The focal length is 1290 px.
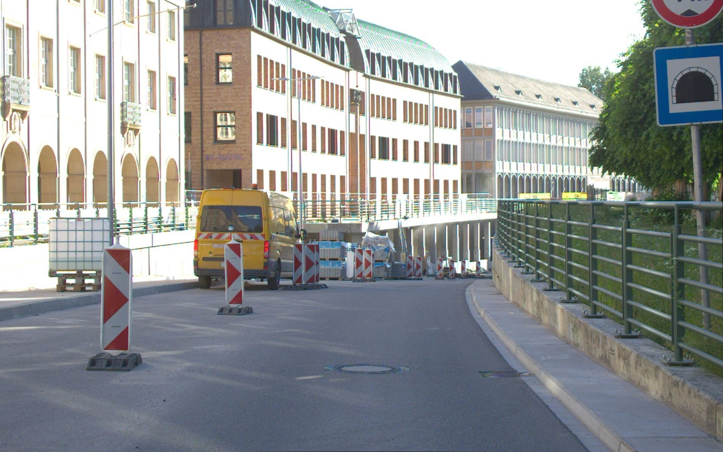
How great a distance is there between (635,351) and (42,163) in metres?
43.0

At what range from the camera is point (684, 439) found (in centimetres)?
827

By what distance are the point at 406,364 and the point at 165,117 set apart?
182 ft

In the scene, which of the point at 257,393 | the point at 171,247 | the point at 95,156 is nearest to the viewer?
the point at 257,393

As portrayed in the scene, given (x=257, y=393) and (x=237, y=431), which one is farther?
(x=257, y=393)

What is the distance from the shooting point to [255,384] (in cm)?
1175

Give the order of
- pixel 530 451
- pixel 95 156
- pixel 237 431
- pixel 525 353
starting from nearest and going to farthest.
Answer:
pixel 530 451, pixel 237 431, pixel 525 353, pixel 95 156

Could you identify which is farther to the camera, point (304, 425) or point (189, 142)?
point (189, 142)

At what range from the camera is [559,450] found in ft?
27.7

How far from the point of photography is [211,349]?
14921mm

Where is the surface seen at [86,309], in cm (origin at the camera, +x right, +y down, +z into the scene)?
(-459, 147, 2172)

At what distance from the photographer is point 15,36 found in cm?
4873

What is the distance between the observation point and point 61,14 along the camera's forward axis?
53565 millimetres

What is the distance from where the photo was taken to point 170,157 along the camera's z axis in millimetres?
68216

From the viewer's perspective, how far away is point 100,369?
12.5 metres

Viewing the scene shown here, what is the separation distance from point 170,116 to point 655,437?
61.6m

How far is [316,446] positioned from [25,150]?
145 feet

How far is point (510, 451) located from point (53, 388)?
180 inches

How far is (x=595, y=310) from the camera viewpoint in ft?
48.5

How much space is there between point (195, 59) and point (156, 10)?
6396 mm

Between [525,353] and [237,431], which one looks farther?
[525,353]

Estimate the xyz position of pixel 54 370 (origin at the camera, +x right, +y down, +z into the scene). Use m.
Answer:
(-2.96, 1.44, 12.52)

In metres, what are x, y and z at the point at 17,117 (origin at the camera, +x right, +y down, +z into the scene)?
(-12.93, -3.91, 48.79)
